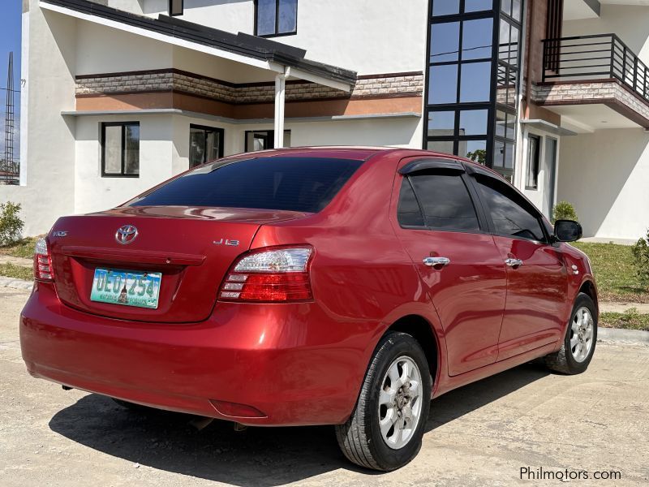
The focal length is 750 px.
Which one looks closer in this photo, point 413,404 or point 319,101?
point 413,404

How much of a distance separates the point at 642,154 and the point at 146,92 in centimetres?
1583

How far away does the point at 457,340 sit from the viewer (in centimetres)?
434

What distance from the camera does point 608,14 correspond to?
24.0 metres

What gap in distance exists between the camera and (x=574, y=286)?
5.94m

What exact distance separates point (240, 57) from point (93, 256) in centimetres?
1186

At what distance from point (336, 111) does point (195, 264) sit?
14682 millimetres

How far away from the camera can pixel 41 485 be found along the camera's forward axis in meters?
3.58

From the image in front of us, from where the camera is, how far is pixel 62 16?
1823 cm

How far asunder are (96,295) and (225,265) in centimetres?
79

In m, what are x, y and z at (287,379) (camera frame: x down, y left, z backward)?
(0.61, 0.16, -3.35)

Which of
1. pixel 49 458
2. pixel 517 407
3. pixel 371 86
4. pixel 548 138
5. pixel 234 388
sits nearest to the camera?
pixel 234 388

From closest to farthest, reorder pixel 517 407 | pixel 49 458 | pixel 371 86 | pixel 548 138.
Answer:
1. pixel 49 458
2. pixel 517 407
3. pixel 371 86
4. pixel 548 138

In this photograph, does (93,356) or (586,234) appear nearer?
(93,356)

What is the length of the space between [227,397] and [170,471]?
78cm

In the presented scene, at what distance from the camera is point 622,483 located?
12.6 feet

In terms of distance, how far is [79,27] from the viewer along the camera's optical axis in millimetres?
18609

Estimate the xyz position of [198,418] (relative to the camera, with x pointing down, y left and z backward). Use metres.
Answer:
(0.88, 0.63, -3.76)

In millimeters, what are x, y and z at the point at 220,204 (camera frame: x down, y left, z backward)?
(-210, 567, -4078)

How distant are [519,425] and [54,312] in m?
2.91

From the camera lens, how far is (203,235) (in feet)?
11.5

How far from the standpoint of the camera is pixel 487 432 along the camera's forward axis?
4641 millimetres
